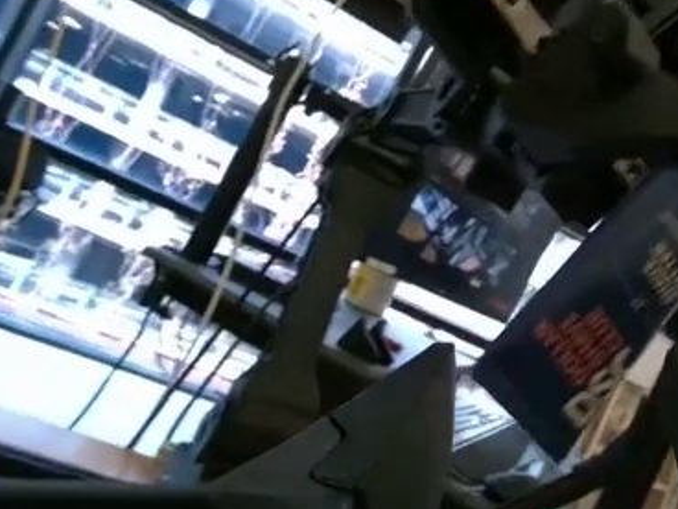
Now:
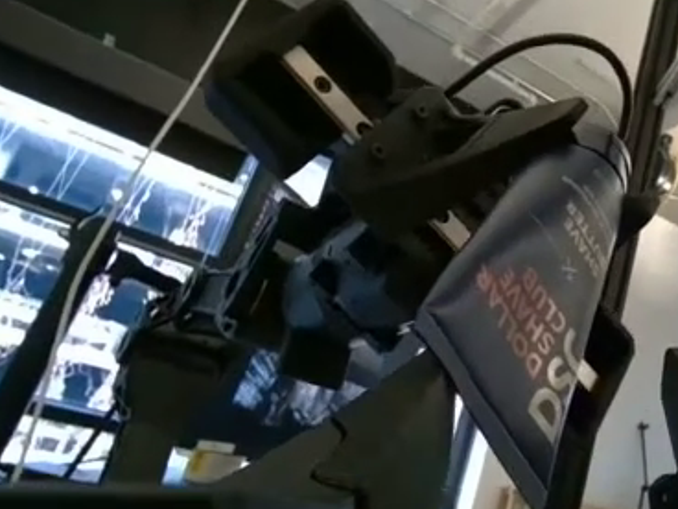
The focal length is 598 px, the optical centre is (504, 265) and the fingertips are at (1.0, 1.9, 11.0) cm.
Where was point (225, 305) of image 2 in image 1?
[437, 110]
